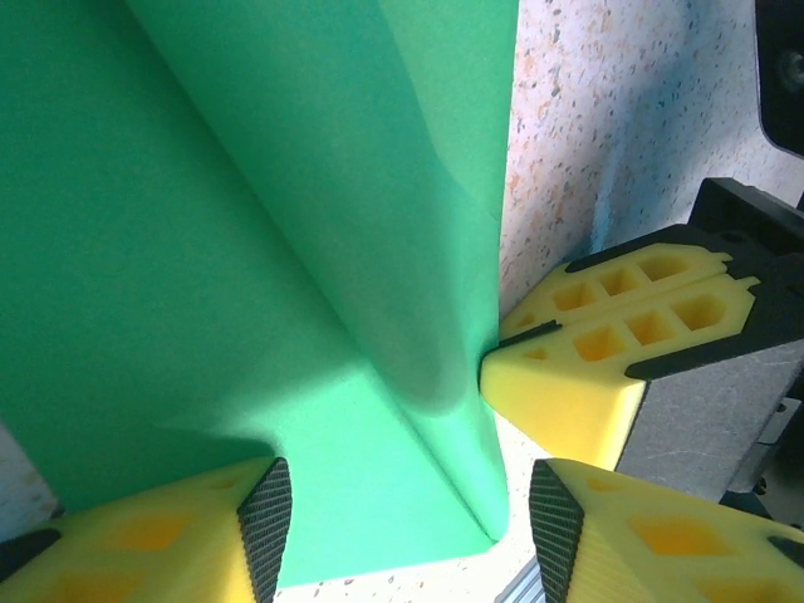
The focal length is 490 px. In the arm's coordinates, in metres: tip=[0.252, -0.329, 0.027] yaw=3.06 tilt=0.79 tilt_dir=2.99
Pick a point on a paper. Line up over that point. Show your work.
Paper: at (253, 251)
Where the gripper would land: (350, 433)
Offset right in the picture ≈ -0.015 m
Offset up in the picture ≈ 0.047 m
Picture right, in the arm's axes = (cos(yaw), sin(yaw)) = (cos(3.06), sin(3.06)) = (-0.997, 0.082)
Picture up, in the arm's axes = (-sin(yaw), cos(yaw)) = (-0.082, -0.997)
Move = offset right × picture right + offset up × picture up = -0.015 × (-0.997, 0.082) + 0.047 × (-0.082, -0.997) = (0.011, -0.048) m
New position = tip + move = (0.252, -0.329) + (0.011, -0.048) = (0.263, -0.377) m
Length of the move = √(0.011² + (-0.048)²) = 0.049 m
Lined up before the move (within 0.02 m)? 0.049 ≥ 0.02, so no
